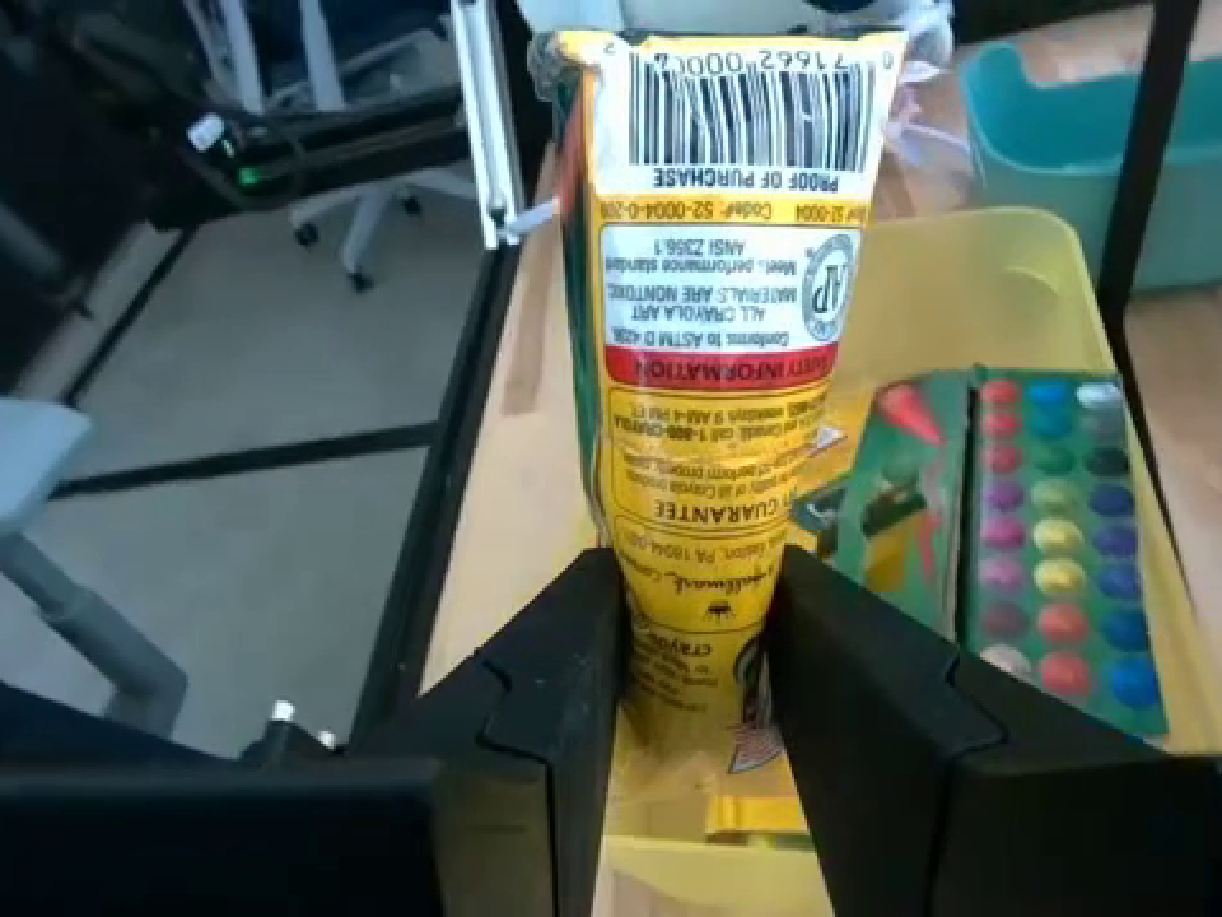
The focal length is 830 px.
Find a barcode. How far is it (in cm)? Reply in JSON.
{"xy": [754, 115], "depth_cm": 7.2}
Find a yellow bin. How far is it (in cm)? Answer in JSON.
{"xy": [976, 284], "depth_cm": 25.2}
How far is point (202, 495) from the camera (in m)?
1.59
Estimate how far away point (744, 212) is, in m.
0.07
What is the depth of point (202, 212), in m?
0.55
